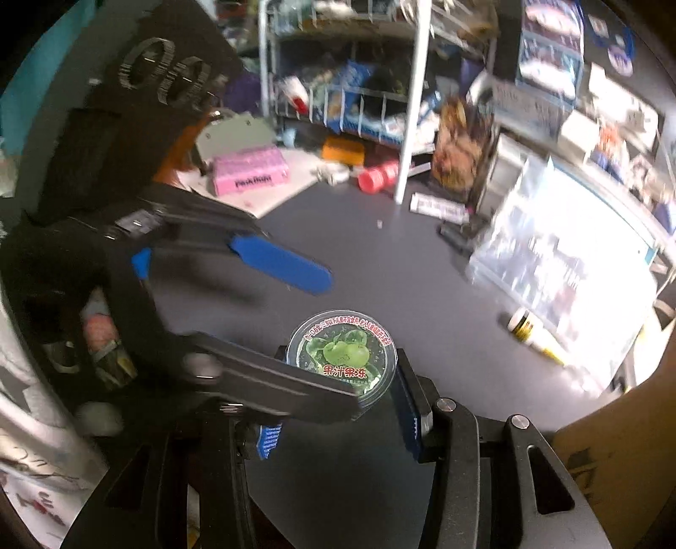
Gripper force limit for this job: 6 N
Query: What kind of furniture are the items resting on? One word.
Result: table
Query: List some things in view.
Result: pink box, round cup, wire rack, plastic bag
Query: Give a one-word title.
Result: Gripping
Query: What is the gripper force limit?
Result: 6 N
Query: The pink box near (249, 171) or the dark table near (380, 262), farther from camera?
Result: It's the pink box.
